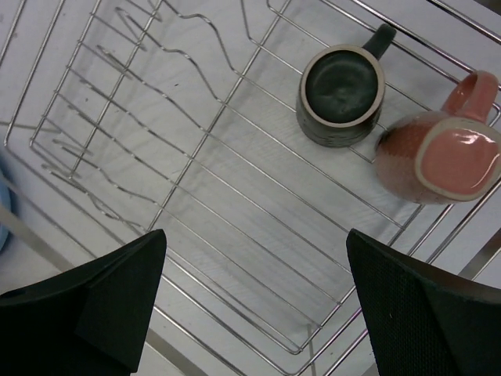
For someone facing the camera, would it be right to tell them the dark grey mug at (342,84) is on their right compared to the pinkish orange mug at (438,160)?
yes
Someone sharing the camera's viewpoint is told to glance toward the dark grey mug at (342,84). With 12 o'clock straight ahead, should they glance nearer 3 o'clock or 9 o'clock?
3 o'clock
